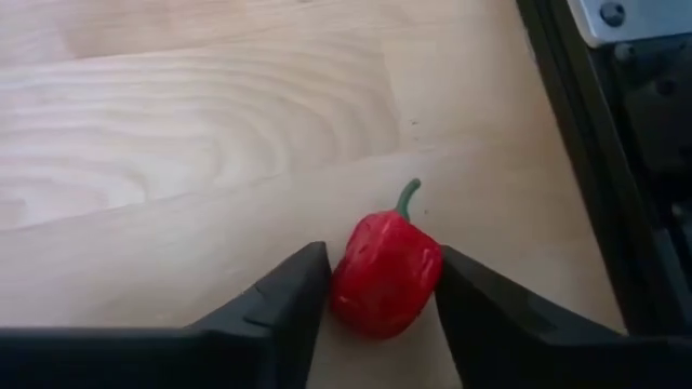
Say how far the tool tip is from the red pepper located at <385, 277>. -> Something like 2.3 cm.
